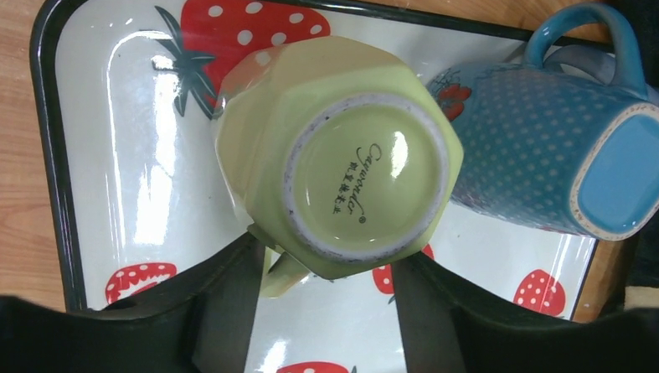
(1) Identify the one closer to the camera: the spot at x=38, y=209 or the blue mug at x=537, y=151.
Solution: blue mug at x=537, y=151
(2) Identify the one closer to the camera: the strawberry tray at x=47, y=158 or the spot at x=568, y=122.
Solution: spot at x=568, y=122
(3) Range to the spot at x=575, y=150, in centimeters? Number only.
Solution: 13.1
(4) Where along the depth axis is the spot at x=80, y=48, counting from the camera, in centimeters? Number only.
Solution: 15.5
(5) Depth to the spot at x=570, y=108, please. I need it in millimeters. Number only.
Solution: 138
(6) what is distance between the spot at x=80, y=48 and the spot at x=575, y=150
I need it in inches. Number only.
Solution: 8.0
